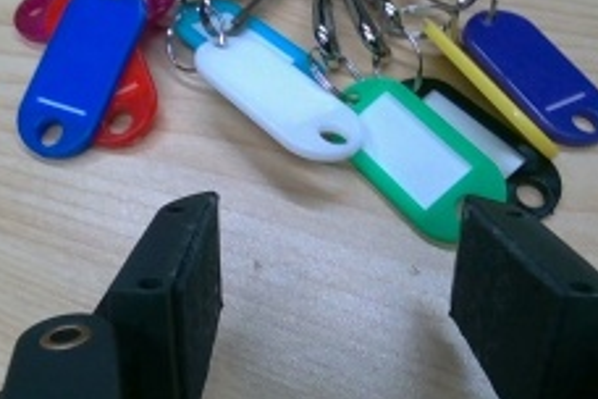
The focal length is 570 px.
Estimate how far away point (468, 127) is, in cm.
13.5
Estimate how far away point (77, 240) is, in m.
0.126
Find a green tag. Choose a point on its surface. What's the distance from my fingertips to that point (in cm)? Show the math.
Where the fingertips would meet: pixel (337, 253), depth ≈ 11.2 cm
Green tag: pixel (418, 161), depth ≈ 12.8 cm
Ahead = object depth - fingertip depth = 12.8 - 11.2 = 1.6 cm
Right of the fingertips ≈ 1.9 cm
Down from the fingertips ≈ -2.0 cm
Straight-line distance = sqrt(ahead^2 + right^2 + down^2) = sqrt(1.6^2 + 1.9^2 + (-2.0)^2) = 3.2 cm
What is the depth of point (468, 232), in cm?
9.4
